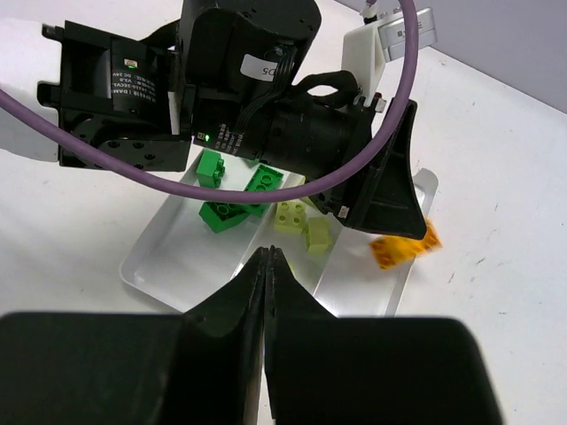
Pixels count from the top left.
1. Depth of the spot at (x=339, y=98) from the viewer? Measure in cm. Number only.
25.2
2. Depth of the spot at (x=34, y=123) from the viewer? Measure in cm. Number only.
16.7
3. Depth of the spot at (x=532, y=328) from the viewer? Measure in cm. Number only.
37.5
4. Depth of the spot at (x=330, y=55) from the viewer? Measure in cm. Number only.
51.6
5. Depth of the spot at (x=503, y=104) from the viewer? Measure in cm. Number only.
50.1
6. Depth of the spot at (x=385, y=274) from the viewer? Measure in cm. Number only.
38.7
